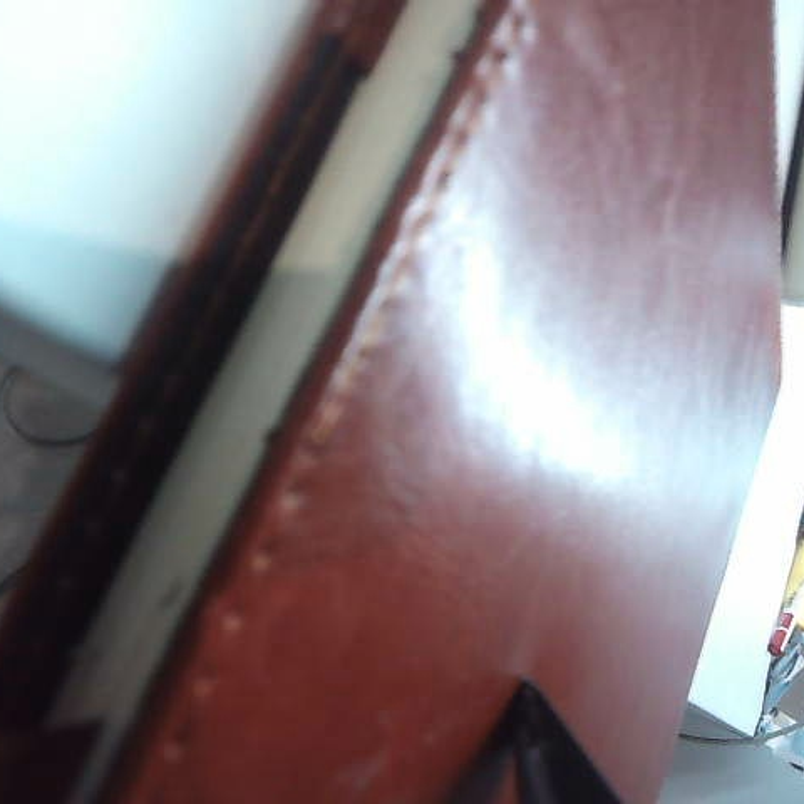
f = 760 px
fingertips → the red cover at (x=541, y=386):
5 centimetres
